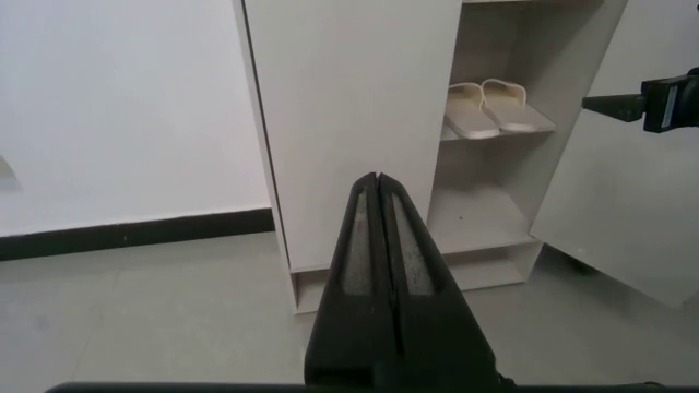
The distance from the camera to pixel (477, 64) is 65.6 centimeters.
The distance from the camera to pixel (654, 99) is 27.4 centimeters.
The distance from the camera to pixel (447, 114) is 56.6 centimeters.
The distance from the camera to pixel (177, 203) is 72.5 centimeters.
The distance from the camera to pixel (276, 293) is 68.3 centimeters.
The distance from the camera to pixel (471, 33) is 61.9 centimeters.
